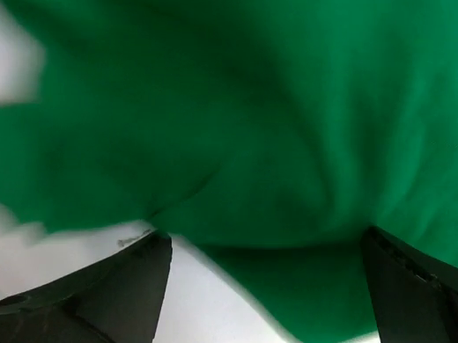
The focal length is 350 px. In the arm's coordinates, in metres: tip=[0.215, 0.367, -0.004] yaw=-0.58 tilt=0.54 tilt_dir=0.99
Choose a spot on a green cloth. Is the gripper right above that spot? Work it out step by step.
Green cloth: at (261, 113)
Going straight down, the gripper lands at: (263, 230)
Gap right in the picture ~ 0.000 m
Gap up in the picture ~ 0.051 m
Picture right, in the arm's axes = (cos(yaw), sin(yaw)) = (cos(-0.58), sin(-0.58)) = (0.836, -0.548)
Picture up, in the arm's axes = (-sin(yaw), cos(yaw)) = (0.548, 0.836)
Move = gap right * picture right + gap up * picture up = 0.000 * (0.836, -0.548) + 0.051 * (0.548, 0.836) = (0.028, 0.043) m
Target = tip + move = (0.215, 0.367) + (0.028, 0.043) = (0.243, 0.410) m
Distance to move = sqrt(0.028**2 + 0.043**2) = 0.051 m
Lined up (within 0.02 m)? 0.051 >= 0.02, so no
